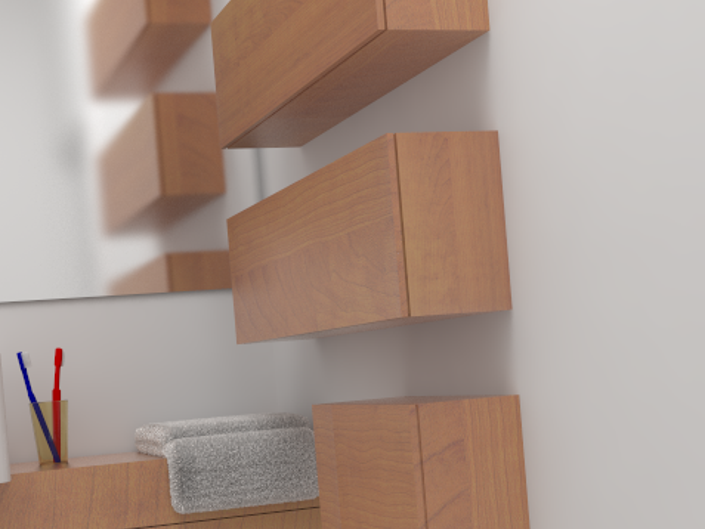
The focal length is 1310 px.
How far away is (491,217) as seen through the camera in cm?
180

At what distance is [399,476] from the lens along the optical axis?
5.81 feet

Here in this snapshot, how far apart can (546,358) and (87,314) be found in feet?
4.34

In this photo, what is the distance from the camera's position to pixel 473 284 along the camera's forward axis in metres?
1.78

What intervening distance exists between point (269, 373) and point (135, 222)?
1.44ft

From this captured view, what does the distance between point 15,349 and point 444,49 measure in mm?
1241

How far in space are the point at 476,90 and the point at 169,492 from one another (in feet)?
3.30

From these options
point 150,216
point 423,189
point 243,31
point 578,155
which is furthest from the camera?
point 150,216

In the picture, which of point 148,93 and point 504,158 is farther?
point 148,93

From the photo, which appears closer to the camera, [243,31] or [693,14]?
[693,14]

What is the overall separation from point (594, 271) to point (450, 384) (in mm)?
471

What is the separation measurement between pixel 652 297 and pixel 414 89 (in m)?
0.72

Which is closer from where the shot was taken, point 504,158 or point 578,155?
point 578,155

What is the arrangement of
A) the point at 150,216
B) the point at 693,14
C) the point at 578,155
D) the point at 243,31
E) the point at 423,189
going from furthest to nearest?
the point at 150,216 → the point at 243,31 → the point at 423,189 → the point at 578,155 → the point at 693,14

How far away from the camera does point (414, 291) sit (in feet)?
5.73

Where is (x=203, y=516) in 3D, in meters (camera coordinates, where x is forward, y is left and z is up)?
(2.43, 0.28, -0.47)

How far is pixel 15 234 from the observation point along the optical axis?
272cm

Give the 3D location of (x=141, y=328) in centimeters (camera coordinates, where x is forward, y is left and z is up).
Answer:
(279, 45, -14)

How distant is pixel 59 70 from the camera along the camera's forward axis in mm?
2781

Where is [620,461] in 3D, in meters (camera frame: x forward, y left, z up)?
(1.55, -0.32, -0.23)

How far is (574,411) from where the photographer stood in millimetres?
1646

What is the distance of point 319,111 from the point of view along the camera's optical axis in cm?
229

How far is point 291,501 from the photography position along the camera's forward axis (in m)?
2.48
